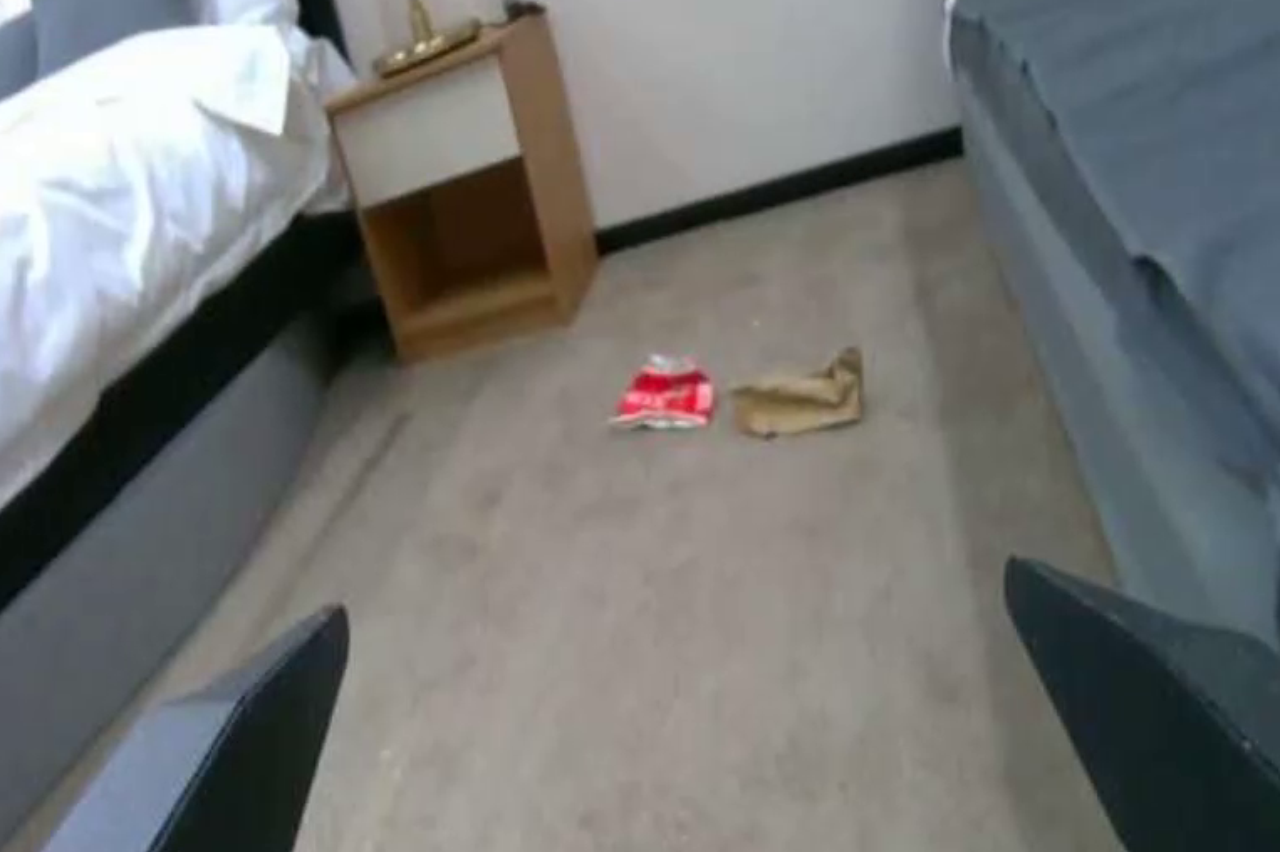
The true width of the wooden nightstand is 47 centimeters.
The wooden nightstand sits 161 centimeters from the camera.
